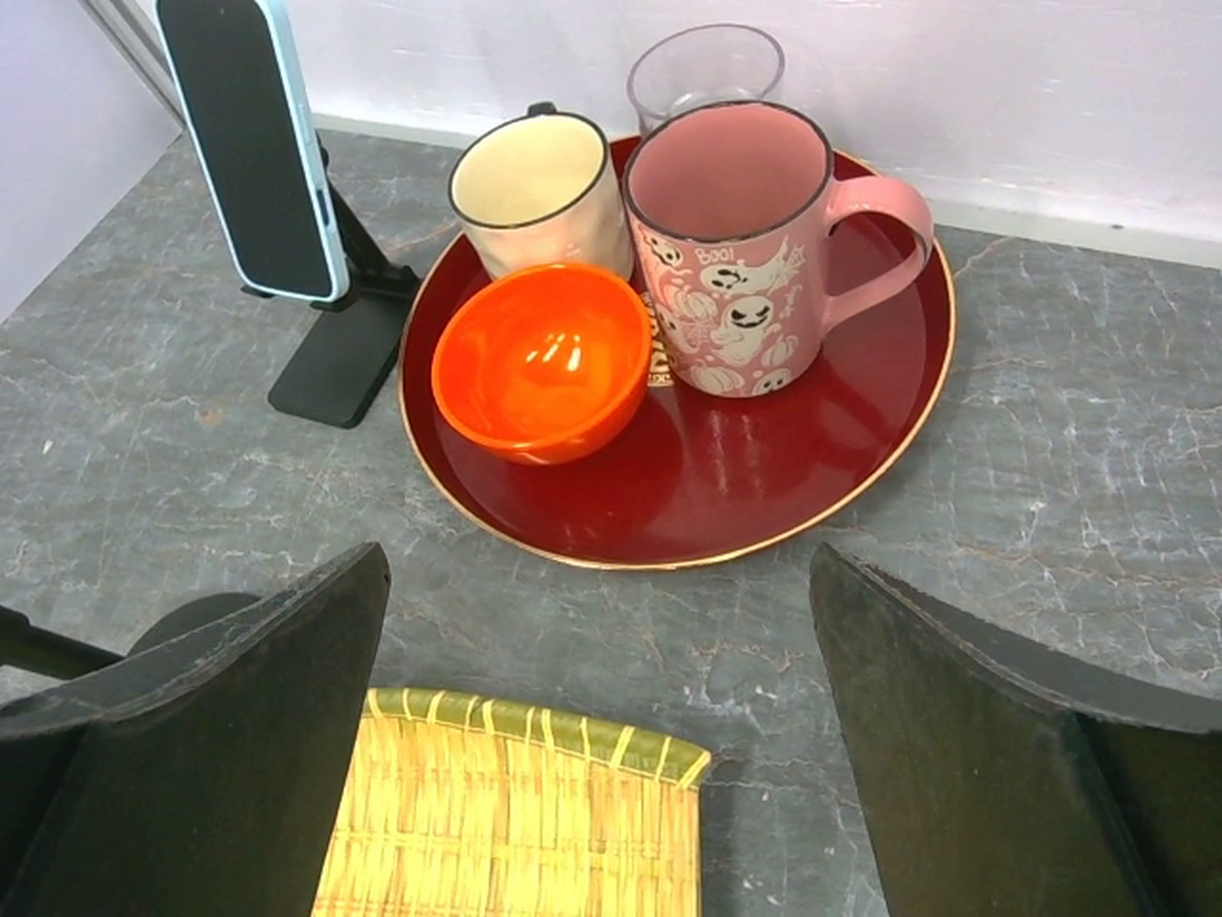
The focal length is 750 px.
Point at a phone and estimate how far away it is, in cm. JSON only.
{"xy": [231, 52], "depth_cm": 34.4}
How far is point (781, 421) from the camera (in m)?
0.38
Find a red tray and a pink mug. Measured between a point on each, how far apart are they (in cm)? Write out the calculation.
Red tray: pixel (711, 478), depth ≈ 37.1 cm
Pink mug: pixel (736, 201), depth ≈ 33.1 cm
Offset in the image plane ≈ 12.4 cm
Depth offset = 37.1 - 33.1 = 4.0 cm
Straight-line distance = sqrt(offset in the image plane^2 + depth offset^2) = sqrt(12.4^2 + 4.0^2) = 13.0 cm
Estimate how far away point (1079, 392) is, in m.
0.36
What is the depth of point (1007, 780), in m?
0.08
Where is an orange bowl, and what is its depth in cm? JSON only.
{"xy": [541, 362], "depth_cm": 39.3}
